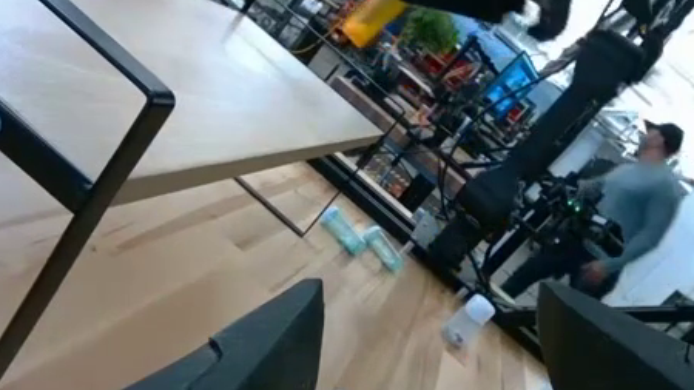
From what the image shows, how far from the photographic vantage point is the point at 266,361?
0.226 feet

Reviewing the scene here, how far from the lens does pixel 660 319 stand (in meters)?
0.678

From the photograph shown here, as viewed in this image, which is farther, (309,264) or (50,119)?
(309,264)

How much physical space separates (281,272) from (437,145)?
153.0 centimetres

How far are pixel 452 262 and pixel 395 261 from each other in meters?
0.128

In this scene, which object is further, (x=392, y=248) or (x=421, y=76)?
(x=421, y=76)

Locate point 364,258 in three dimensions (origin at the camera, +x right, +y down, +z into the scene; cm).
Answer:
(2.3, 7.9, 62.1)

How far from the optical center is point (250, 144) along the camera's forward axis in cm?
24.6

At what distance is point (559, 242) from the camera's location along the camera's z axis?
700mm

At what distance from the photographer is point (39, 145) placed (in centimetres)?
14.6

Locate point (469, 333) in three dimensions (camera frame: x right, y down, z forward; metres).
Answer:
(0.149, 0.169, 0.588)

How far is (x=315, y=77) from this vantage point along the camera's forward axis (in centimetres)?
49.7

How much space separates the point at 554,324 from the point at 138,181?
130 millimetres

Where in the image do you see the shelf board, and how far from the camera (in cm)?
(208, 91), 26.8 cm

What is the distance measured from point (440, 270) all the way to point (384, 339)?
27.1cm

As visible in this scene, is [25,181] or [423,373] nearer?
[25,181]

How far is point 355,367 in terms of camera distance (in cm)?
41.9

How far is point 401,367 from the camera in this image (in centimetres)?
46.3
